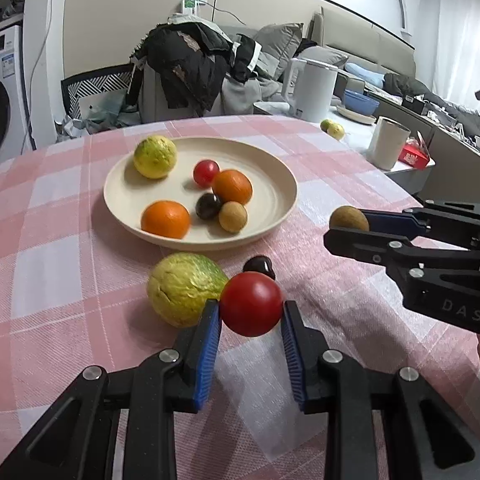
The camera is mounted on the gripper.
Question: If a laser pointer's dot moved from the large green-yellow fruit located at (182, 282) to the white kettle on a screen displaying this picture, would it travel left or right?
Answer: right

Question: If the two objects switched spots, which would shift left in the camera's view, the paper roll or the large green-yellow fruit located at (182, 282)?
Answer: the paper roll

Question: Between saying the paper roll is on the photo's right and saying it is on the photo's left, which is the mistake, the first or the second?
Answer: the second

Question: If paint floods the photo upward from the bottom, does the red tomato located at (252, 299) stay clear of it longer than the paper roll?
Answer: no

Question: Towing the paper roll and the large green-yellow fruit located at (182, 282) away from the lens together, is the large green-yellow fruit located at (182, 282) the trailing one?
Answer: yes

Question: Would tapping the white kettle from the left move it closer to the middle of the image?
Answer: no

